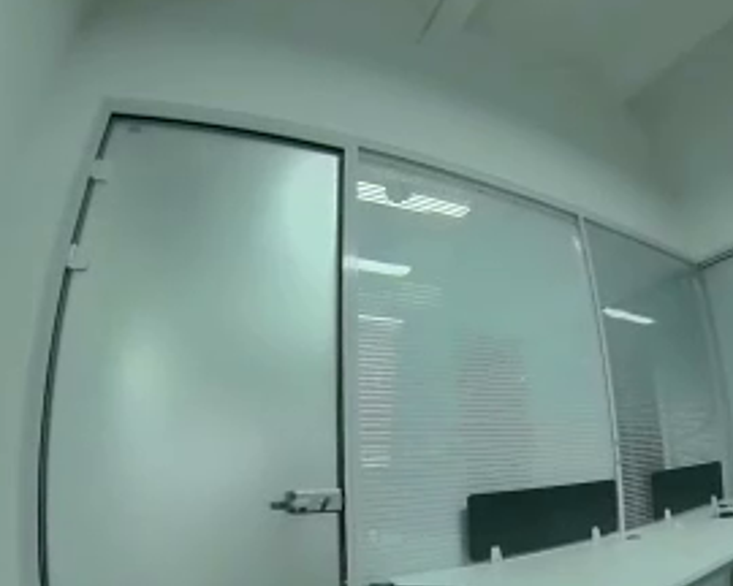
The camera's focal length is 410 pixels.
Input: Which one is closer up, the spot at (650, 324) or the spot at (177, 405)? Answer in a sentence.
Output: Measured from the camera, the closer of the spot at (650, 324) and the spot at (177, 405) is the spot at (177, 405).
Input: What depth would a depth sensor at the camera report for the spot at (460, 283)? Answer in a sentence.
Output: From where the picture was taken, the spot at (460, 283) is about 1.58 meters away.
Input: What's the z-distance of the spot at (633, 386) from the camera? Answer in a sentence.
Output: In camera coordinates, the spot at (633, 386) has a depth of 1.72 meters.
Input: closer to camera: the spot at (215, 392) or the spot at (481, 275)? Answer in a sentence.
Output: Of the two, the spot at (215, 392) and the spot at (481, 275), the one nearest the camera is the spot at (215, 392).
Input: Work out how far the spot at (237, 546) is from the camera's viewpoint. Answer in a sentence.
Output: The estimated depth of the spot at (237, 546) from the camera is 0.96 meters.
Input: If you stretched a string from the spot at (177, 405) straight to the spot at (650, 324), how long would it be? Answer in a sentence.
Output: The segment joining the spot at (177, 405) and the spot at (650, 324) has a length of 2.25 meters.
Input: Estimate the true distance between the spot at (481, 275) and the spot at (633, 386). Answer in a sentence.
Output: The distance separating the spot at (481, 275) and the spot at (633, 386) is roughly 0.97 meters.
